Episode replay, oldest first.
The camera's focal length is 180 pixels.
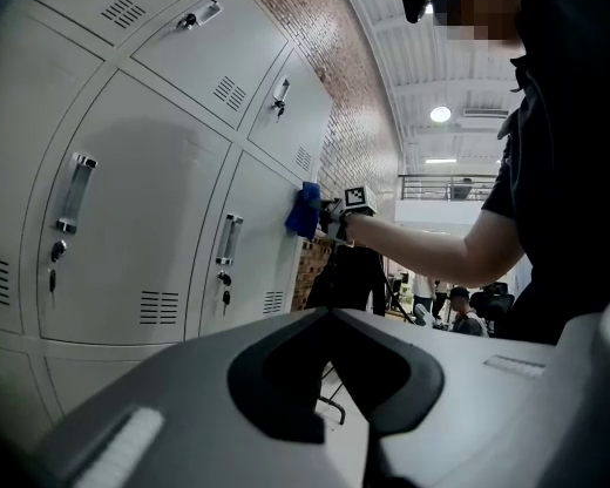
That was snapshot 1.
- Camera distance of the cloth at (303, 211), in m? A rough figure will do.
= 0.54
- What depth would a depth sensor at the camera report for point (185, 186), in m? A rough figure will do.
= 0.29
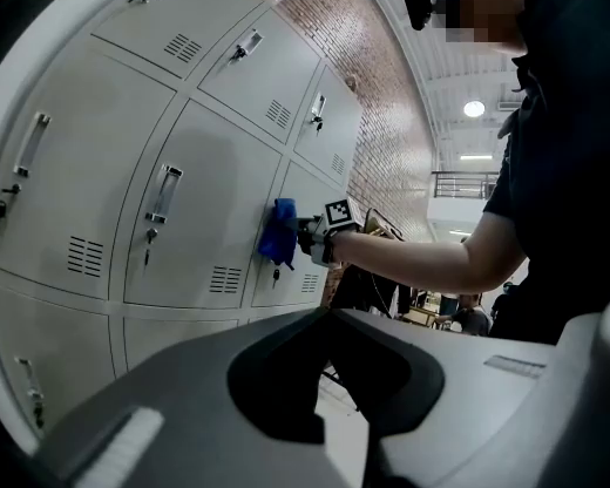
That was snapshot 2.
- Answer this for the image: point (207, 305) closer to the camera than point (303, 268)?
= yes
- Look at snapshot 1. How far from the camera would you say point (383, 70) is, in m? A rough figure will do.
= 2.72
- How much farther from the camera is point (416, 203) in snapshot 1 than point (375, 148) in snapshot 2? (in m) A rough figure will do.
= 3.01
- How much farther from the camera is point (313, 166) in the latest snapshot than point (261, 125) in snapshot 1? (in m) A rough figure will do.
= 0.15
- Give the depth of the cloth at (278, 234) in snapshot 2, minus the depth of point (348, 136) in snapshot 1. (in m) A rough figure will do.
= -1.36
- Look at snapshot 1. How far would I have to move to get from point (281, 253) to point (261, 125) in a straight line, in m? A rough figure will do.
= 0.35
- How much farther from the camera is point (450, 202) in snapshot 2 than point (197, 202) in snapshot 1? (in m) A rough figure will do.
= 3.79
